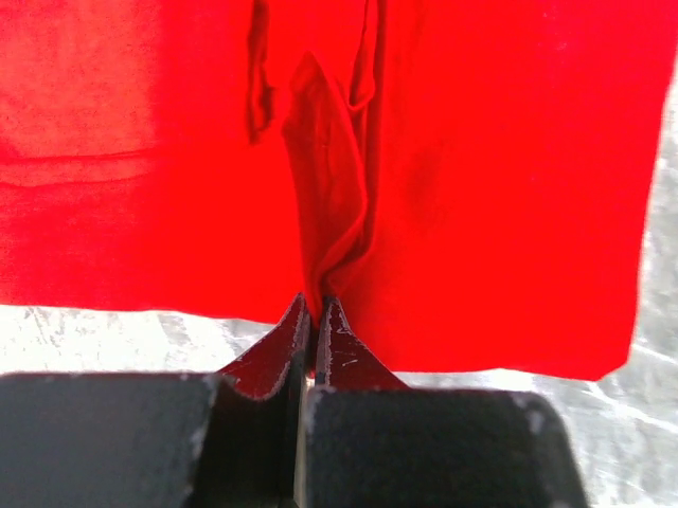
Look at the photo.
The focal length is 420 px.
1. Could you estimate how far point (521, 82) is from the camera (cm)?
It's 17.8 cm away.
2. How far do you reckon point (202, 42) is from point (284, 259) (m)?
That's roughly 0.105 m.
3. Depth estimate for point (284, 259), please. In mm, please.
Point (284, 259) sits about 203 mm away.
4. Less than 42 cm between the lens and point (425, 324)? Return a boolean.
True
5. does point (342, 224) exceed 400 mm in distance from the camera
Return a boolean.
False
